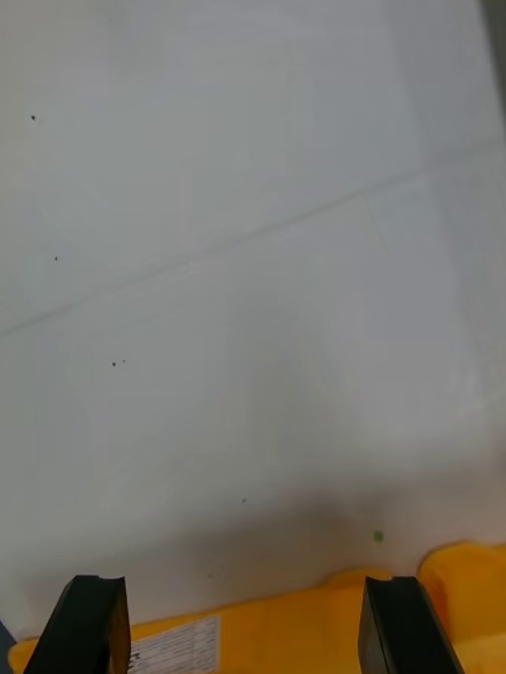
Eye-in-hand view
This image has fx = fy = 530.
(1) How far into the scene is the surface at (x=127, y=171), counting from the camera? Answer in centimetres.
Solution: 23.6 cm
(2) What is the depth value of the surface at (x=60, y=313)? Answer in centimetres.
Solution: 26.8 cm
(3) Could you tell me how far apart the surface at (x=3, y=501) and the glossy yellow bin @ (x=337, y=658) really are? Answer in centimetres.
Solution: 21.9 cm
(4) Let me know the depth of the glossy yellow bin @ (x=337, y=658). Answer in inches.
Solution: 10.6 in
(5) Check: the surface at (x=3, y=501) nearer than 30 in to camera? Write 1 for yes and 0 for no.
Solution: 1
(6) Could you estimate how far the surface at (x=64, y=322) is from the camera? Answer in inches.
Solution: 10.6 in
